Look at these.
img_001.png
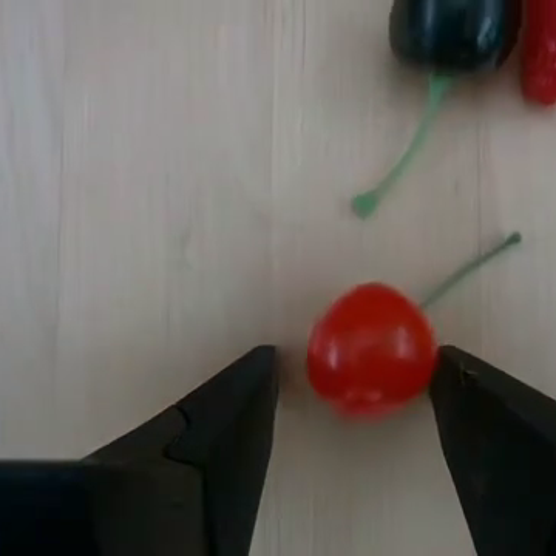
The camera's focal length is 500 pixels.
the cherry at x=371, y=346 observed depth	0.09 m
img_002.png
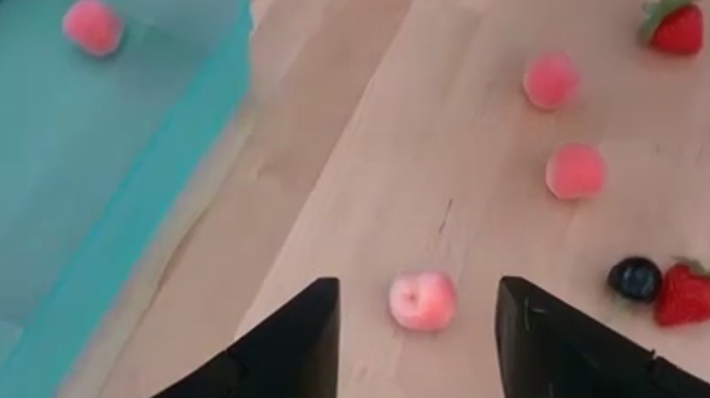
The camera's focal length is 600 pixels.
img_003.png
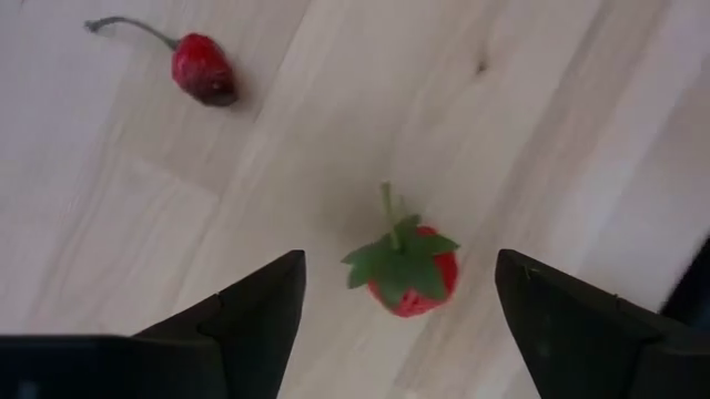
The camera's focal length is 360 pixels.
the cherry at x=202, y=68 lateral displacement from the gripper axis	Left 0.06 m
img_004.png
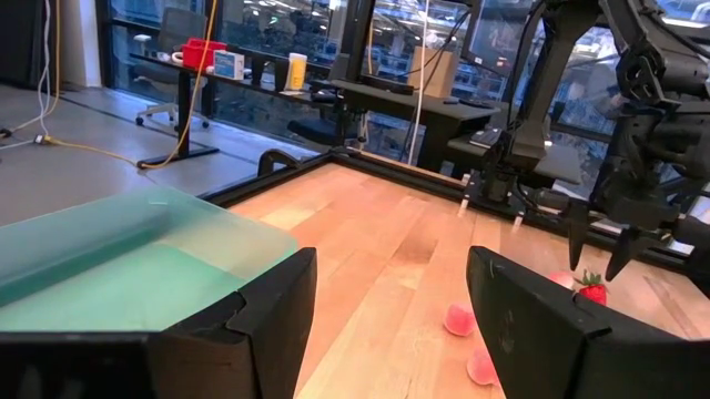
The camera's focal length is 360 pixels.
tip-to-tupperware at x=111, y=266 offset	Left 0.25 m, then down 0.12 m, then forward 0.21 m
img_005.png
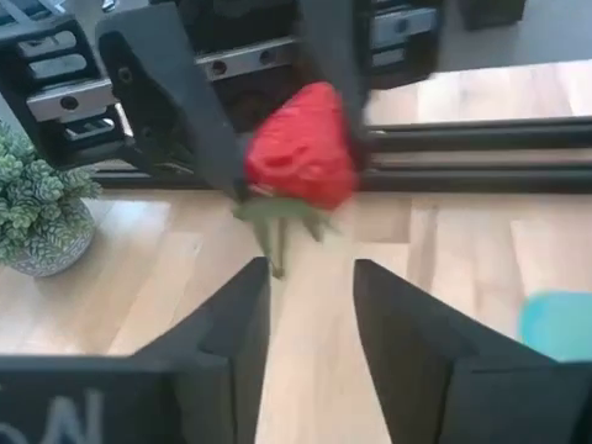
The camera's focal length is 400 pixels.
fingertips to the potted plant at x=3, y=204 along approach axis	0.21 m
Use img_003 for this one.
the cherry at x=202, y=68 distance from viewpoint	0.11 m
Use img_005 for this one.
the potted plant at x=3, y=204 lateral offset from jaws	Left 0.23 m
